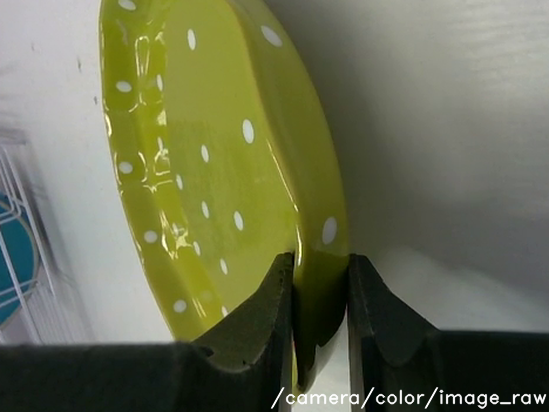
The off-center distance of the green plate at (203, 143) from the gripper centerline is 0.053 metres to the left.
